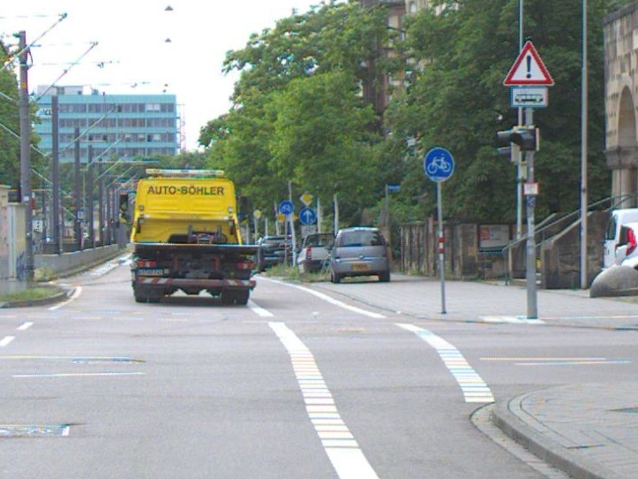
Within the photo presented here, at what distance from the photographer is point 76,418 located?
933 inches

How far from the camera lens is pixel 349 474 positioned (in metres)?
19.4

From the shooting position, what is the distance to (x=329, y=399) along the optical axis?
86.3ft

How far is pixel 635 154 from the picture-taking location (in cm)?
7873

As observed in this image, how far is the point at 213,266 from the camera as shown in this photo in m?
59.6

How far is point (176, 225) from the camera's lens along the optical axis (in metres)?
66.4

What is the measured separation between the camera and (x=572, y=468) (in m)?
20.3
